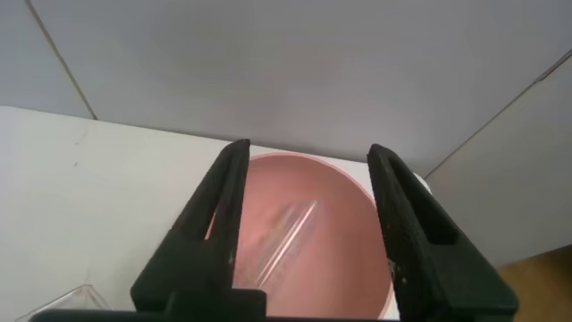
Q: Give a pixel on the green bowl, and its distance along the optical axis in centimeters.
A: I can't see the green bowl here.
Q: Locate the pink bowl with one point.
A: (340, 259)
